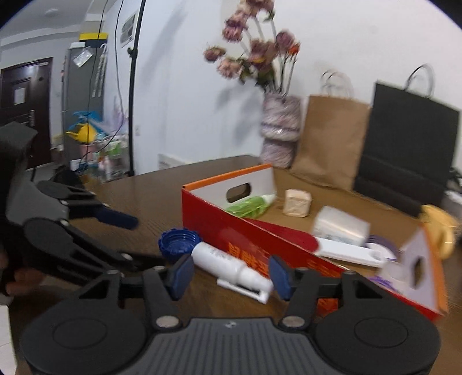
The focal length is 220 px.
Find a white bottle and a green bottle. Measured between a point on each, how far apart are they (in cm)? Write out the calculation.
White bottle: at (231, 271), depth ≈ 21.7 cm
Green bottle: at (252, 207), depth ≈ 35.8 cm
Difference in the image plane ≈ 7.6 cm
Depth difference = 35.8 - 21.7 = 14.1 cm
Distance = √(difference in the image plane² + depth difference²) = √(7.6² + 14.1²) = 16.0 cm
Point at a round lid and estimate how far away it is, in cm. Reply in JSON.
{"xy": [175, 242], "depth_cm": 25.9}
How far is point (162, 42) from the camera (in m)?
1.04
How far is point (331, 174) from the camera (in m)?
0.56
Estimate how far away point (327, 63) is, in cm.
52.3
